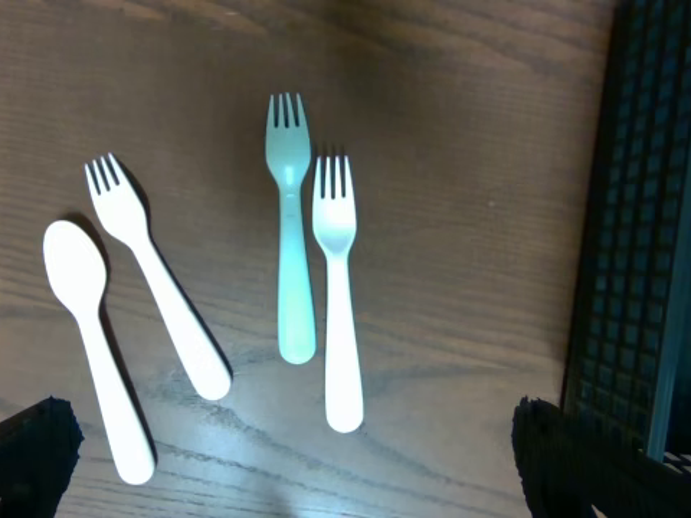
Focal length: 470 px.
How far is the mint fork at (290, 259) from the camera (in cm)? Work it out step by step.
Real size ≈ 16.0 cm
Edges: (286, 93), (294, 362)
Apparent size = √((294 - 286)² + (362 - 93)²) = 269 px
Distance from the camera = focal length × real size / apparent size = 470 × 16.0 / 269 = 28.0 cm
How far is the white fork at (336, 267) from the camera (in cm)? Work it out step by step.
Real size ≈ 16.3 cm
Edges: (332, 159), (343, 432)
Apparent size = √((343 - 332)² + (432 - 159)²) = 273 px
Distance from the camera = focal length × real size / apparent size = 470 × 16.3 / 273 = 28.1 cm
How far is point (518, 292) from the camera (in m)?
0.282
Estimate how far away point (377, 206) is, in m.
0.281
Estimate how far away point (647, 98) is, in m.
0.242
